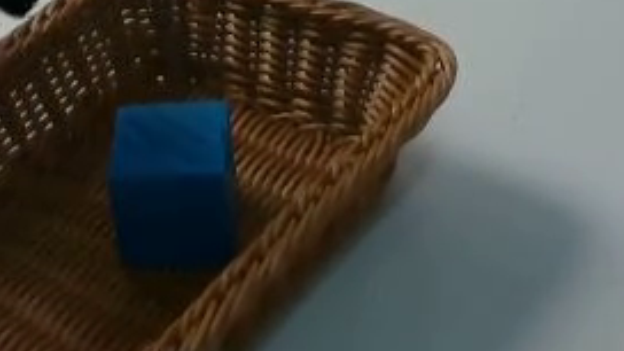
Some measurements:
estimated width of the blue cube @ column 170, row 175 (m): 0.052
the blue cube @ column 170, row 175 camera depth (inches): 22.8
